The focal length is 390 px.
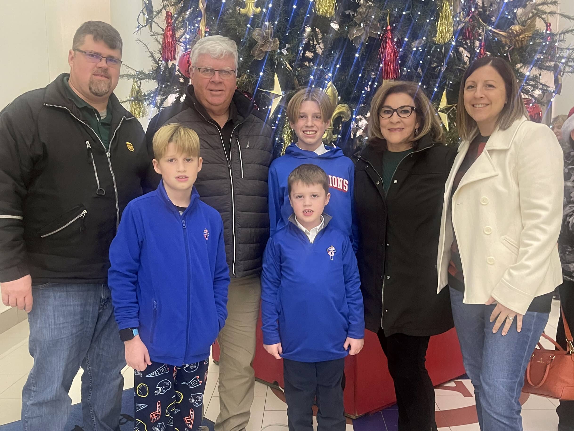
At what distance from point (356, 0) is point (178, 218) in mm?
1639

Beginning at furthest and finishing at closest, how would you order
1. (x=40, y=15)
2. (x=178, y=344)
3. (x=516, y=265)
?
(x=40, y=15) > (x=178, y=344) > (x=516, y=265)

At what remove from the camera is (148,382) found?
147 centimetres

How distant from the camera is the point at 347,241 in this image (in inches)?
63.3

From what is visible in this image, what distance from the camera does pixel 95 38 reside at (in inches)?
60.0

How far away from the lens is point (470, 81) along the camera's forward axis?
140cm

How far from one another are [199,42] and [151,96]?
2.93ft

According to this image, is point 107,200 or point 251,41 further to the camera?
point 251,41

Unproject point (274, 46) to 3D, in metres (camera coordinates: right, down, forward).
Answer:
(-0.07, -0.93, 2.14)

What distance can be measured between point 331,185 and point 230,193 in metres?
0.45

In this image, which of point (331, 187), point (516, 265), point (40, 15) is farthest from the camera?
point (40, 15)

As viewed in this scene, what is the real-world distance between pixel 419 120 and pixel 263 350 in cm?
169

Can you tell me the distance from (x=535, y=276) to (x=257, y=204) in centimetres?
109

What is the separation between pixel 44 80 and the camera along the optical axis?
379cm

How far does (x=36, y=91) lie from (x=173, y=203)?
70cm

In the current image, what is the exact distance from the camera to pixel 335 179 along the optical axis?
5.67 ft

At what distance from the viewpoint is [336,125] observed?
2355 mm

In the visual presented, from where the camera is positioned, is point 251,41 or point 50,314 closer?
point 50,314

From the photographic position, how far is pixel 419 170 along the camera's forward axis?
5.12 ft

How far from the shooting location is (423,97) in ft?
5.27

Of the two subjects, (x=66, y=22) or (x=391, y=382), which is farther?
(x=66, y=22)

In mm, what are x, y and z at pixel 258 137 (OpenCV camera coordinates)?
(-135, -371, 1835)

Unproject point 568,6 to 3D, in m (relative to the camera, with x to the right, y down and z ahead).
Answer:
(3.43, -2.55, 4.76)
